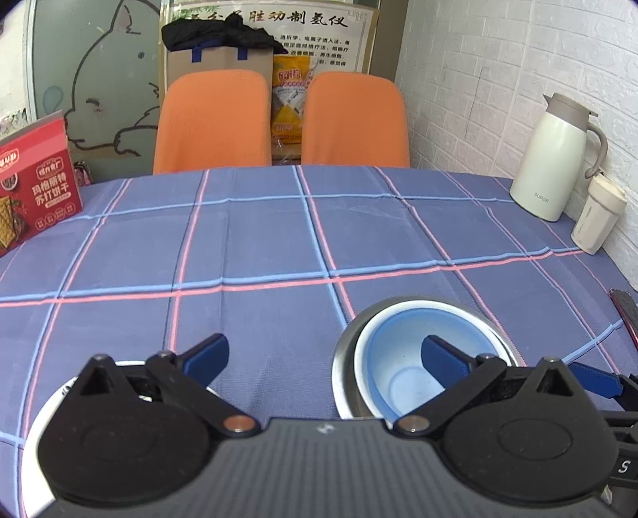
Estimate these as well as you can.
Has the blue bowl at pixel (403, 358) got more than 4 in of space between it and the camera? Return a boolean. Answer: true
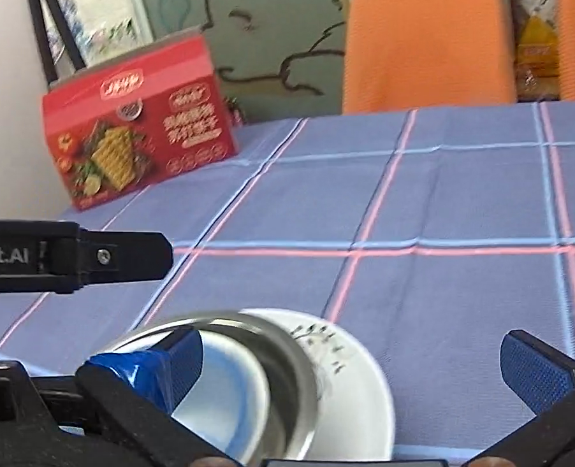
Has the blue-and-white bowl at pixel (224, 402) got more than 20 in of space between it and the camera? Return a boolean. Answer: false
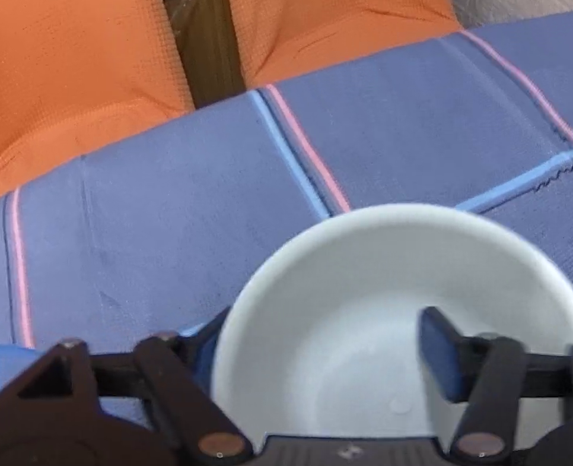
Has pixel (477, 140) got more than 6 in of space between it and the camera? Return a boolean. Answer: true
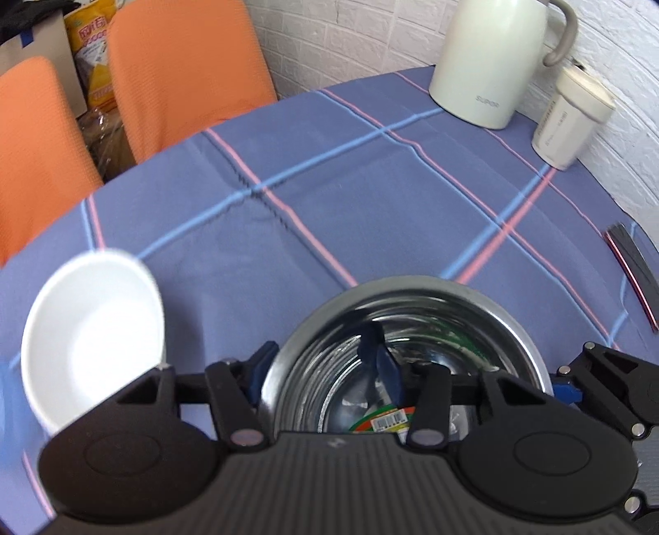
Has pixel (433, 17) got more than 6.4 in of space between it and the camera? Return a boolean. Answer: true
